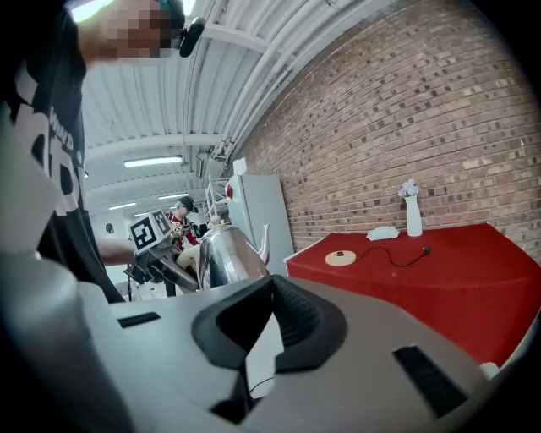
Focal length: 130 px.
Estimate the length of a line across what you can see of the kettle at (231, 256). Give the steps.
Actual size ≈ 15.1 cm
Opposite edges: (198, 257), (269, 256)
Apparent size = √((269 − 198)² + (257 − 256)²) = 71 px
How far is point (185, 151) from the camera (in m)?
2.323
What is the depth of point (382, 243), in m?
0.588
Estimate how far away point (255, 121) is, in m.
1.827
